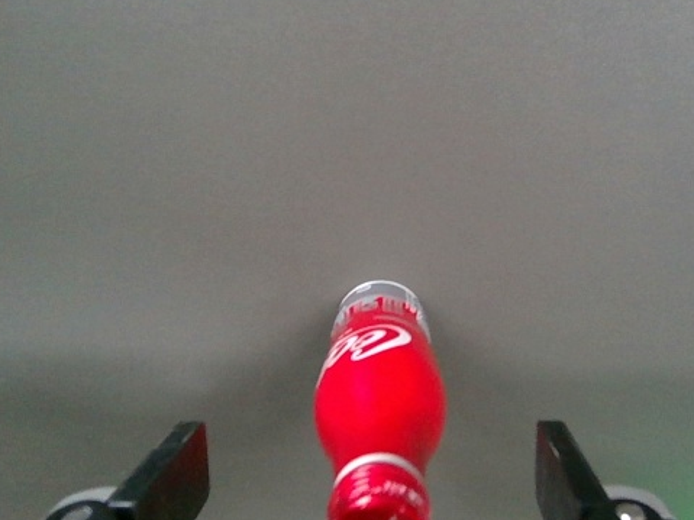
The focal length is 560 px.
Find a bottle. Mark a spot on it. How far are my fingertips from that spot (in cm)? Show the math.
Where the fingertips would meet: at (365, 431), depth ≈ 15.5 cm
Bottle: at (380, 401), depth ≈ 18.6 cm
Ahead = object depth - fingertip depth = 18.6 - 15.5 = 3.1 cm
Right of the fingertips ≈ 0.3 cm
Down from the fingertips ≈ 0.1 cm
Straight-line distance = sqrt(ahead^2 + right^2 + down^2) = sqrt(3.1^2 + 0.3^2 + 0.1^2) = 3.1 cm
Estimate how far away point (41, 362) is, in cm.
31.7
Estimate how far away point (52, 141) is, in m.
0.296
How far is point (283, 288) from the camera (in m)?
0.315
